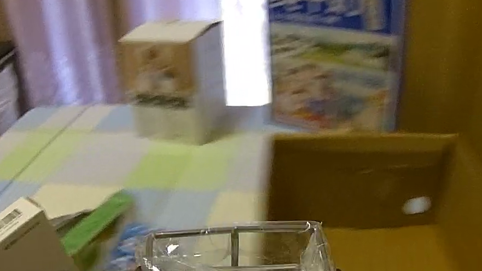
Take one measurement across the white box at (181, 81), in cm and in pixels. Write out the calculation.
Physical size: about 16.7 cm
Edge pixels: (126, 84), (223, 80)
Size in the image = sqrt((223 - 126)^2 + (84 - 80)^2) = 97 px
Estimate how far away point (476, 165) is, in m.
0.36
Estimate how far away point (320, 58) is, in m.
0.61
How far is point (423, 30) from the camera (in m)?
0.67
